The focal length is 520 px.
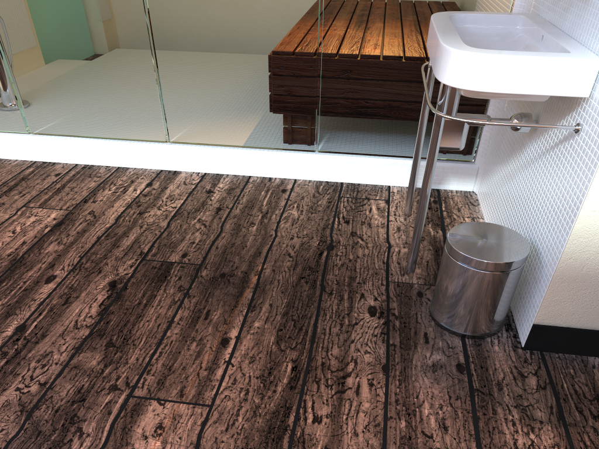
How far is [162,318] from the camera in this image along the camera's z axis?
61.2 inches

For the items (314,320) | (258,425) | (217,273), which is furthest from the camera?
(217,273)

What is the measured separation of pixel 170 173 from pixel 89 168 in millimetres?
400

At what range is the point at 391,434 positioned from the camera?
123 cm

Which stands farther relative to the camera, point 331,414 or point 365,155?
point 365,155

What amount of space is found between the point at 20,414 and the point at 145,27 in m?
1.55

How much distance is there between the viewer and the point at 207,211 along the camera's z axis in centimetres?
211

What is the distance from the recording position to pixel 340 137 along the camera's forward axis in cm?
226

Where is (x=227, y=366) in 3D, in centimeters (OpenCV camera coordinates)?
(-20, 33, 140)

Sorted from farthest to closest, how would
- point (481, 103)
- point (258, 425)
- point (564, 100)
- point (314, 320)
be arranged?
point (481, 103), point (314, 320), point (564, 100), point (258, 425)

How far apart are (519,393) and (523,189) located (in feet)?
2.07

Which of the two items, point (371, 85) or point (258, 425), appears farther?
point (371, 85)

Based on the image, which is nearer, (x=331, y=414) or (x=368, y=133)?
(x=331, y=414)

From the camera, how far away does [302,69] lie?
2.11 metres

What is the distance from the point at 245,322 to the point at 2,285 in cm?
82

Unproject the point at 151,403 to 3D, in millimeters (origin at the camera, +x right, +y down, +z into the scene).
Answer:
(-371, 396, 1298)

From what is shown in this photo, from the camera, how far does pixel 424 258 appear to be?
6.03 ft

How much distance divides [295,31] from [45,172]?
1.33 meters

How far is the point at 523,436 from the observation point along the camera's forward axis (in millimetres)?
1229

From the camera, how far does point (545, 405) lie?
51.3 inches

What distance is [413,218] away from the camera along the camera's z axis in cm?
208

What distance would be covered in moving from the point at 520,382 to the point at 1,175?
2.30 m

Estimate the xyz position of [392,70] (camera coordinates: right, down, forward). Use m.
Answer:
(0.37, -0.69, 2.06)
